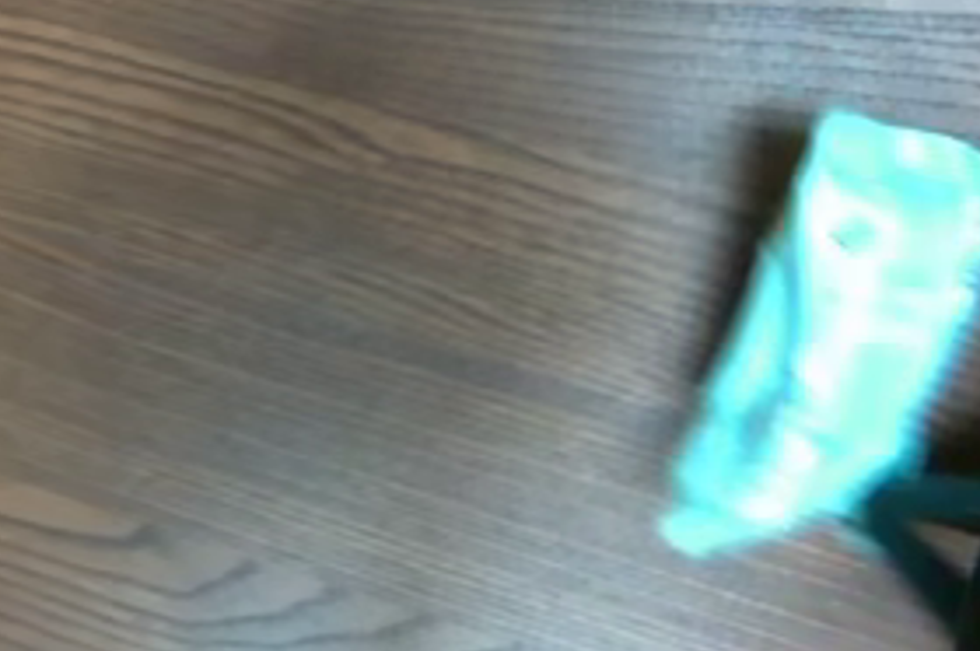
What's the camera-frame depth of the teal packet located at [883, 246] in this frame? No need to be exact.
It's 32 cm away.
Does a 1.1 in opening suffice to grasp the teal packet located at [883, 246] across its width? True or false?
False.
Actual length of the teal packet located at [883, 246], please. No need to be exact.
About 13 cm.
